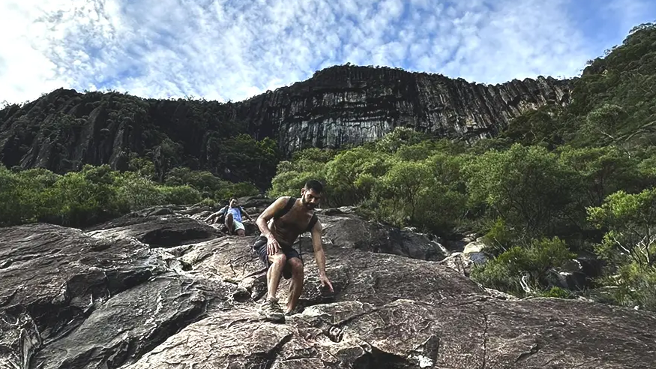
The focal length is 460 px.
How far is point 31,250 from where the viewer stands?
1322 centimetres

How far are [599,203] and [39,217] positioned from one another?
112 ft

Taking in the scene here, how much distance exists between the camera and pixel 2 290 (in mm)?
9732

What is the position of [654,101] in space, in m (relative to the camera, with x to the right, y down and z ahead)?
(39.03, -10.63, 63.81)

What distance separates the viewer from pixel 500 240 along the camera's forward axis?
23.7m

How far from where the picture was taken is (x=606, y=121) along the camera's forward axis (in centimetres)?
6432

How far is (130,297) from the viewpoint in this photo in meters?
10.1

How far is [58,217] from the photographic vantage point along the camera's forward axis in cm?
2822

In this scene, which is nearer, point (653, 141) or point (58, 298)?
point (58, 298)

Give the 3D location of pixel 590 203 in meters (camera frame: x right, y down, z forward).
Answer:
(14.10, 0.85, 28.75)

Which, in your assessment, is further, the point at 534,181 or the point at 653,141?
the point at 653,141

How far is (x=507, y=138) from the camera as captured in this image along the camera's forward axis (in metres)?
82.8

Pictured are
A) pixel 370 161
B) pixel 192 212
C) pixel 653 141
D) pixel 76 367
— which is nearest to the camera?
pixel 76 367

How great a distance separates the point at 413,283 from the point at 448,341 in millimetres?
2840

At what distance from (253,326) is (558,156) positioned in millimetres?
31206

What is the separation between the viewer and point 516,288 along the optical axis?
57.2 ft

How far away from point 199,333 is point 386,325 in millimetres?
3164

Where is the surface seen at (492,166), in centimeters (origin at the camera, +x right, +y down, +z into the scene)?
(855, -114, 2698)

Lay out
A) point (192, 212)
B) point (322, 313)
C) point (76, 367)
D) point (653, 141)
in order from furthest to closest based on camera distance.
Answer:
point (653, 141) → point (192, 212) → point (322, 313) → point (76, 367)

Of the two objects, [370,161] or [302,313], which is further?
[370,161]

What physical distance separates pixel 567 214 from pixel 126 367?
2461 cm

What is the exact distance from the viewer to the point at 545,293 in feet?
50.1

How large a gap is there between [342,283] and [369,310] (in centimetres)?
165
